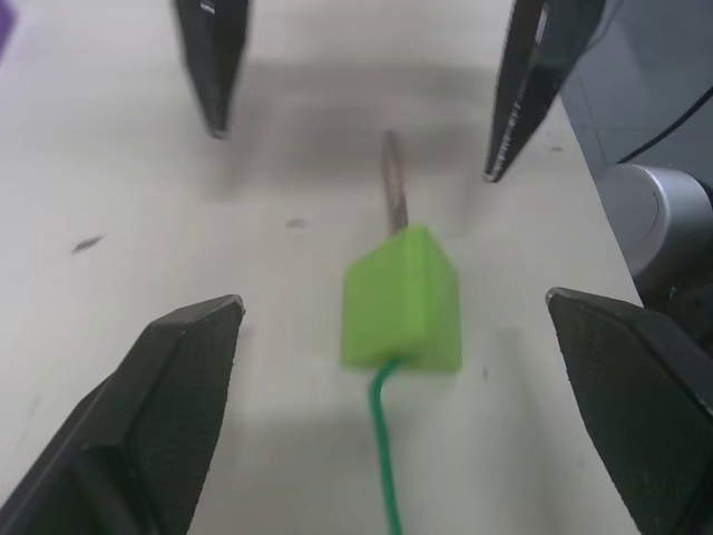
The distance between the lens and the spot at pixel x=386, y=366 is 11.0 cm.
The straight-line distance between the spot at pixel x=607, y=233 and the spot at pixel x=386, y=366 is 8.6 cm.
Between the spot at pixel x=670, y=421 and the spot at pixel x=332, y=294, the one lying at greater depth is the spot at pixel x=332, y=294.
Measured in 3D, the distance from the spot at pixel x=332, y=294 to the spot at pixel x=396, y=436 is 4.0 cm.
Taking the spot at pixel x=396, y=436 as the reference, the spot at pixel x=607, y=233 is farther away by 3.2 cm.
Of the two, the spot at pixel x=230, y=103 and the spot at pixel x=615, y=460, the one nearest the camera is the spot at pixel x=615, y=460.
